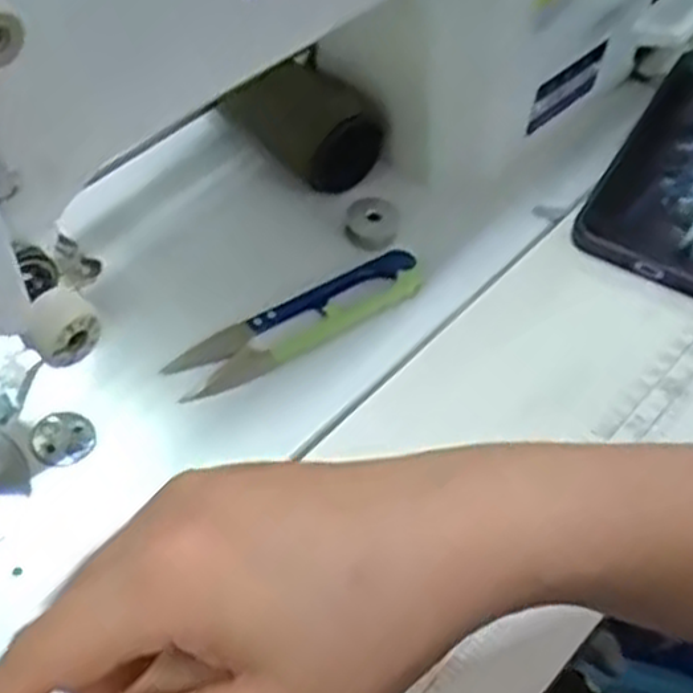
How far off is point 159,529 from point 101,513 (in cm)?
12.8

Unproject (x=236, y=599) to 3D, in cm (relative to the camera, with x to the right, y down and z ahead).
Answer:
(-2.6, 6.0, 23.5)

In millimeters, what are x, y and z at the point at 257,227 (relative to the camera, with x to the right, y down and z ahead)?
(-41, -55, 460)

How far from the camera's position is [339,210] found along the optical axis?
1.498 ft

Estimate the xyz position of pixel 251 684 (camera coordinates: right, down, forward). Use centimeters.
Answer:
(-2.3, 8.1, 23.8)

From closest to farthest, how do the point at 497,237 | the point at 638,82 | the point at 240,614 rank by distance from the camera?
the point at 240,614 < the point at 497,237 < the point at 638,82

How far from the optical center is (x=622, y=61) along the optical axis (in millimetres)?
502

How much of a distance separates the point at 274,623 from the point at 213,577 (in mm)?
18

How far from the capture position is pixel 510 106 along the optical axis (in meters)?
0.454

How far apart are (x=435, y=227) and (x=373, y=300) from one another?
4.5cm

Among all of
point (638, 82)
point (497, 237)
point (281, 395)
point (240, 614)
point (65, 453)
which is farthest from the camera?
point (638, 82)

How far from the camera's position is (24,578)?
0.347 meters

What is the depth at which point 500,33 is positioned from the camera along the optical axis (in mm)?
411

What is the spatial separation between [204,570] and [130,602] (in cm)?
2.1

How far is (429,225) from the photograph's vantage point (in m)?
0.447

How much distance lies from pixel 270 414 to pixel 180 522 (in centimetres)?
17.1

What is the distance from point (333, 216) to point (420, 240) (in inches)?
1.65

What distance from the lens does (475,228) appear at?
0.457 m

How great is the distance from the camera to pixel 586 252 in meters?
0.457

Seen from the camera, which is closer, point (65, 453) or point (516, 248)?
point (65, 453)

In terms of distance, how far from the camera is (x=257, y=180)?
0.459 metres

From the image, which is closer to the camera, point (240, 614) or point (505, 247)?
point (240, 614)

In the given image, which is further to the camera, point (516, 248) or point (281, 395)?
point (516, 248)
